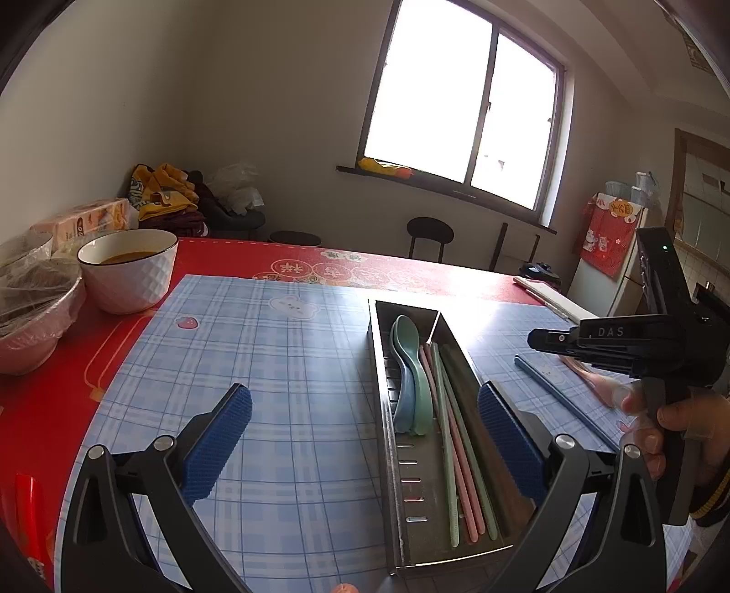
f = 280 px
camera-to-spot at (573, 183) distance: 1.5 meters
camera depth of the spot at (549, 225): 1.6 meters
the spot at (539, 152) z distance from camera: 1.5 meters
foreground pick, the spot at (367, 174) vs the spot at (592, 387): The spot at (592, 387)
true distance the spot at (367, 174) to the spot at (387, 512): 1.3 meters
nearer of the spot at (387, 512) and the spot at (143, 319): The spot at (387, 512)
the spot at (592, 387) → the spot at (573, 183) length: 1.9 meters
